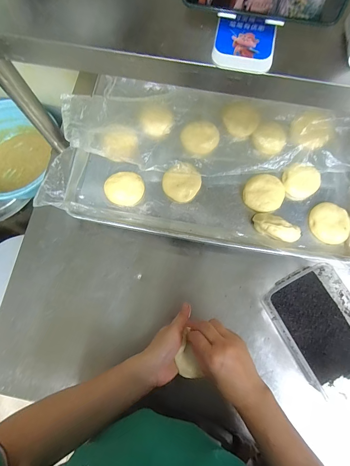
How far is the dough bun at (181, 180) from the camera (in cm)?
57.0
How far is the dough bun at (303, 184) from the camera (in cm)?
57.7
